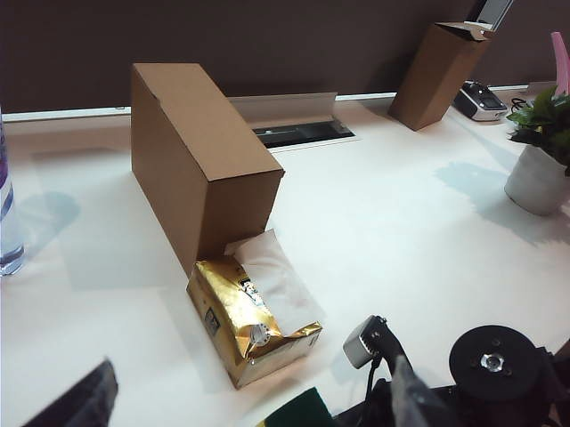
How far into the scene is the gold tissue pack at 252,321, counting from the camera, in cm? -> 42.3 cm
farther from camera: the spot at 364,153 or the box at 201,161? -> the spot at 364,153
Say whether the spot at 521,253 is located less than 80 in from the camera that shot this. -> yes
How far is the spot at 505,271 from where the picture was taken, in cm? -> 72.6 cm
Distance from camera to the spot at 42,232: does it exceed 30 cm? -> yes
